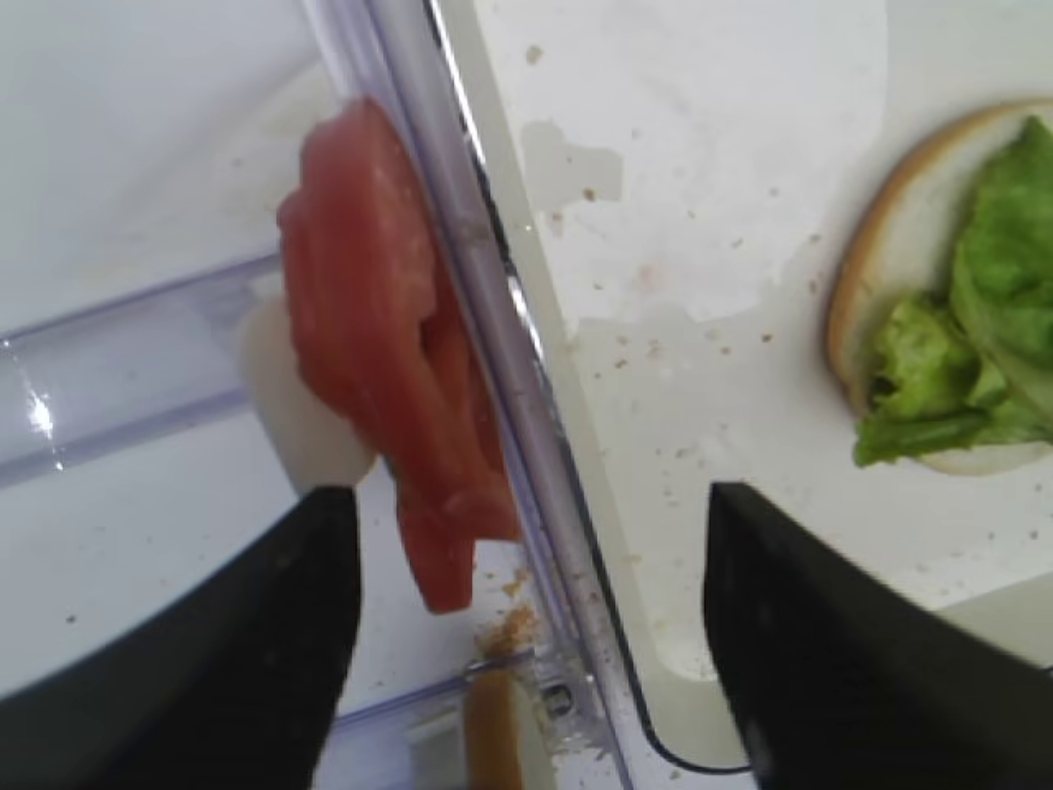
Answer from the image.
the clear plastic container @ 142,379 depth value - 192 mm
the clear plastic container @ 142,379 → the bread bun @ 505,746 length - 121 mm
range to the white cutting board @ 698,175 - 188 mm
